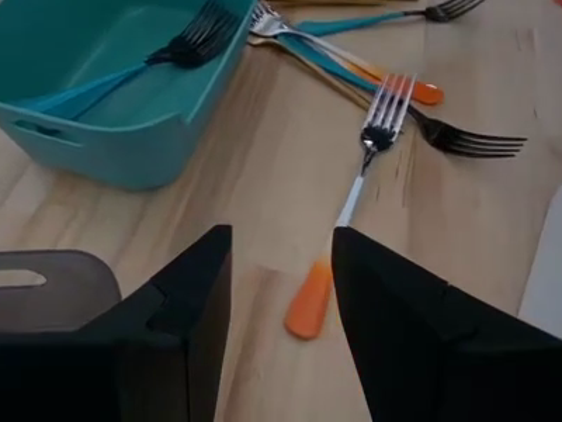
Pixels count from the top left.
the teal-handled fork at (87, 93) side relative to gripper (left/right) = Left.
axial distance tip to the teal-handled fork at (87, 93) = 225mm.
